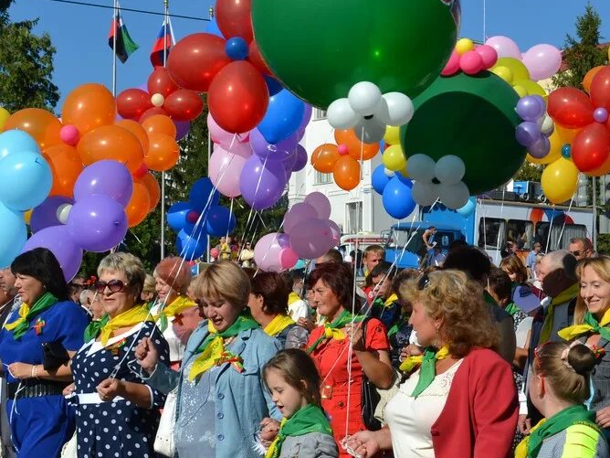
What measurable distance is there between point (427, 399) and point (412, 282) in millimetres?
1277

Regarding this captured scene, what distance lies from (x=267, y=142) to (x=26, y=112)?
2299 mm

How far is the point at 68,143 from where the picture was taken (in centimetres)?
954

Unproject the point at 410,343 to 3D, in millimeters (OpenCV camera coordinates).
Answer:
(617, 668, 6713)

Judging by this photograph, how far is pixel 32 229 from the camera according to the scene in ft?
30.7

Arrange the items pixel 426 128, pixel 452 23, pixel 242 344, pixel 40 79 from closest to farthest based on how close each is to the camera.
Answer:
pixel 242 344
pixel 452 23
pixel 426 128
pixel 40 79

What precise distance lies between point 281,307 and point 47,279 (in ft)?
4.38

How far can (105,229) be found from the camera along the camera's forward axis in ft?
27.0

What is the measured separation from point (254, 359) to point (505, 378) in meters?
1.60

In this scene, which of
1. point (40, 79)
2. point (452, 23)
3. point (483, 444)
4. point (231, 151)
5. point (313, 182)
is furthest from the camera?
point (313, 182)

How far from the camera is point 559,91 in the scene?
9.56m

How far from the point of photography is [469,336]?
422cm

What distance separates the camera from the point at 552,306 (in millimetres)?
6908

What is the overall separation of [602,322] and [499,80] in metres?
3.16

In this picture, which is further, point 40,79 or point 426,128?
point 40,79

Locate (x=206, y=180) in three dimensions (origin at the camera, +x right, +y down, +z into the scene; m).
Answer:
(-0.92, -0.46, 10.99)

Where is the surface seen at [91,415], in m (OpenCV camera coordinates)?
(-1.03, 0.90, 5.61)

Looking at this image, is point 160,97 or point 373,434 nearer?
point 373,434

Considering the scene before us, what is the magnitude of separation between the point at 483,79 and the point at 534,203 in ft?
50.5

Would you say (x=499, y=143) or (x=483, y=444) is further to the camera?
(x=499, y=143)

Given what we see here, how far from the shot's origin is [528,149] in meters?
8.27

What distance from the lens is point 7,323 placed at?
6377mm

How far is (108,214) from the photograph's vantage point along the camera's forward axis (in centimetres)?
825
